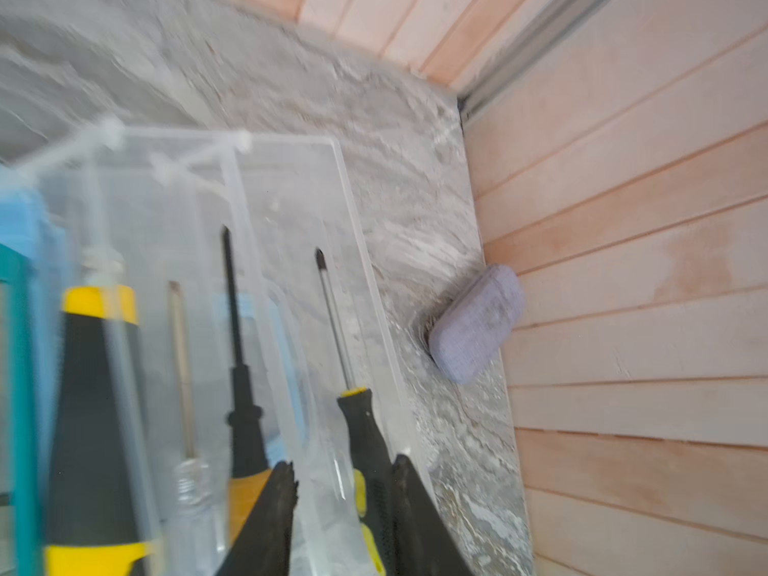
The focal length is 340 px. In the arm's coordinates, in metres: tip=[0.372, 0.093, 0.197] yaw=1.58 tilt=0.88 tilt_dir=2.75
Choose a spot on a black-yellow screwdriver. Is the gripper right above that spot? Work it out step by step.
Black-yellow screwdriver: at (363, 423)
Where the gripper would land: (271, 453)
Gap right in the picture ≈ 0.047 m
Gap up in the picture ≈ 0.010 m
Picture right, in the arm's axes = (cos(yaw), sin(yaw)) = (cos(1.58), sin(1.58)) = (-0.009, 1.000)
Picture up, in the arm's axes = (-sin(yaw), cos(yaw)) = (-1.000, -0.009)
Move = gap right × picture right + gap up × picture up = 0.047 × (-0.009, 1.000) + 0.010 × (-1.000, -0.009) = (-0.010, 0.047) m
New position = tip + move = (0.372, 0.093) + (-0.010, 0.047) = (0.362, 0.140) m
Distance to move = √((-0.010)² + 0.047²) = 0.048 m
Lined up (within 0.02 m)? 0.048 ≥ 0.02, so no
